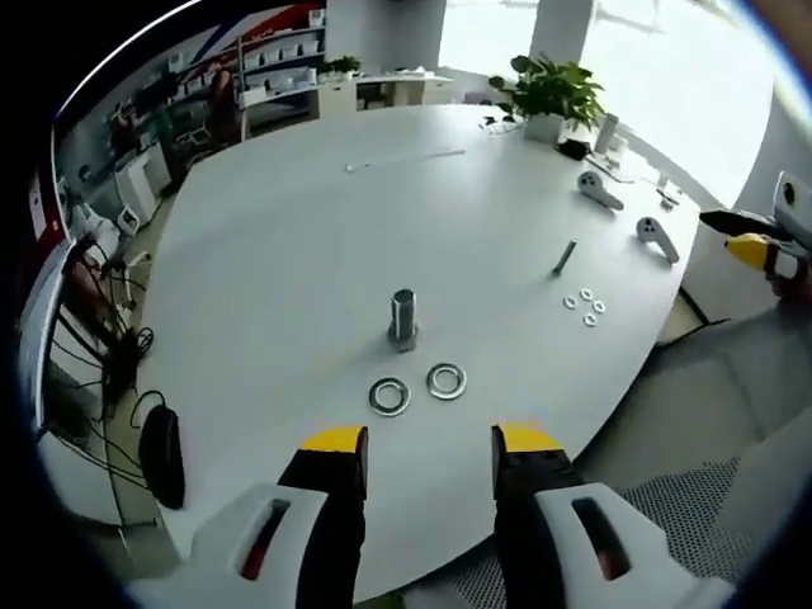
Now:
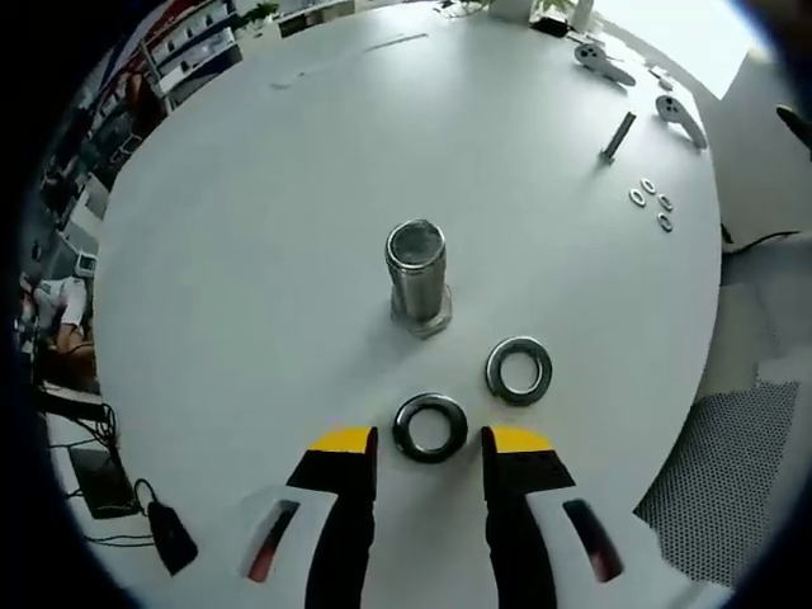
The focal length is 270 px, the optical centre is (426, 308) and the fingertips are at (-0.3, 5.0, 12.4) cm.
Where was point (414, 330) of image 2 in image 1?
[396, 345]
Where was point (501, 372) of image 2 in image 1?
[436, 380]
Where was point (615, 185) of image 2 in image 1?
[558, 291]
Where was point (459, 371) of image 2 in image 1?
[414, 375]
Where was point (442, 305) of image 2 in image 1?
[412, 335]
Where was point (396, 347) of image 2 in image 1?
[380, 354]
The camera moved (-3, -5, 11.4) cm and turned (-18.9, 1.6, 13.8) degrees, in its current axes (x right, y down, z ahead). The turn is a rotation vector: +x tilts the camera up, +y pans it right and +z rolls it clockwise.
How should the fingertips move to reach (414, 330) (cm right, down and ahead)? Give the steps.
Same point in image 1: (396, 345)
Lens distortion: small
Corrected for the turn = (396, 345) rotated by (18.9, -1.6, -13.8) degrees = (387, 263)
Shift in y = 263 - 330 = -67 px
Pixels from centre = 263 - 308 = -45 px
Depth = (focal length * move down - pixels from centre * move ahead) / shift = (270 * (-5) - (-45) * 11.4) / (-67) = (-1350 - (-513)) / (-67) = -837 / (-67) = 12.5 cm
Right of the camera = (x - centre x) * depth / focal length = (414 - 426) * 12.5 / 270 = -0.6 cm
Down from the camera = (y - centre y) * depth / focal length = (330 - 308) * 12.5 / 270 = 1.0 cm
Offset = (right, down, depth) - fingertips = (-0.6, 1.0, 12.5) - (-0.3, 5.0, 12.4) = (-0.3, -4.0, 0.1) cm
Would the fingertips close on that exact spot? no
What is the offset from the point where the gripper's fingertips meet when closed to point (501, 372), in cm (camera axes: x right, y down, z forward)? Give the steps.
Same point in image 1: (436, 380)
Lens distortion: small
Corrected for the turn = (436, 380) rotated by (18.9, -1.6, -13.8) degrees = (434, 287)
Shift in y = 287 - 372 = -85 px
Pixels from centre = 287 - 308 = -21 px
Depth = (focal length * move down - pixels from centre * move ahead) / shift = (270 * (-5) - (-21) * 11.4) / (-85) = (-1350 - (-239.4)) / (-85) = -1110.6 / (-85) = 13.1 cm
Right of the camera: about 3.8 cm
Down from the camera: about 3.2 cm
Offset = (right, down, depth) - fingertips = (3.8, 3.2, 13.1) - (-0.3, 5.0, 12.4) = (4.1, -1.8, 0.7) cm
Would the fingertips close on that exact spot? maybe
